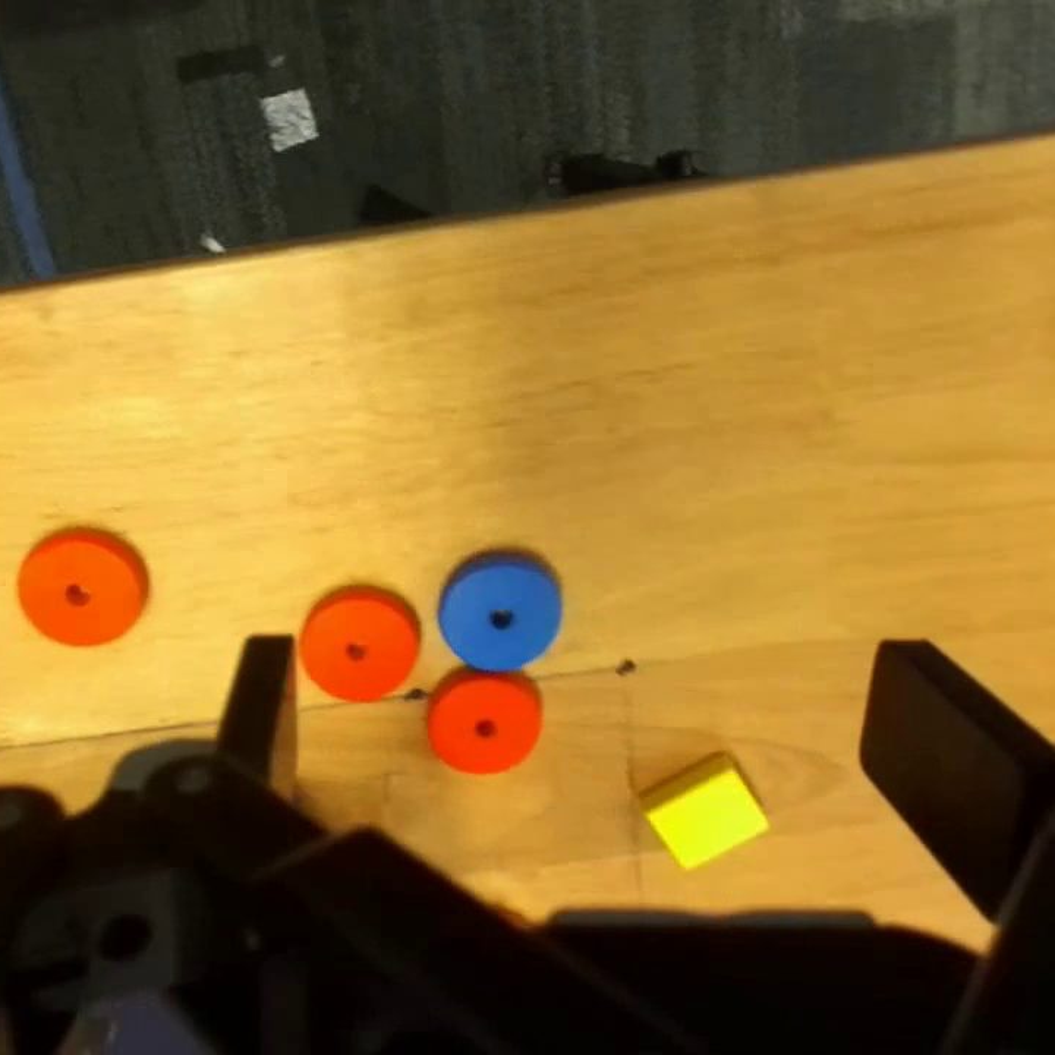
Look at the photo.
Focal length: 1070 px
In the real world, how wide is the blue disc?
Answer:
0.038 meters.
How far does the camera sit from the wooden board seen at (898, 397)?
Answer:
0.312 meters.
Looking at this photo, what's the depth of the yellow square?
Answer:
0.358 meters.
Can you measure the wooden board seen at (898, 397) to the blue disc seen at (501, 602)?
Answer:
0.130 meters.
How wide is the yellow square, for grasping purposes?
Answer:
0.033 meters.
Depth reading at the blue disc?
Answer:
0.327 meters.
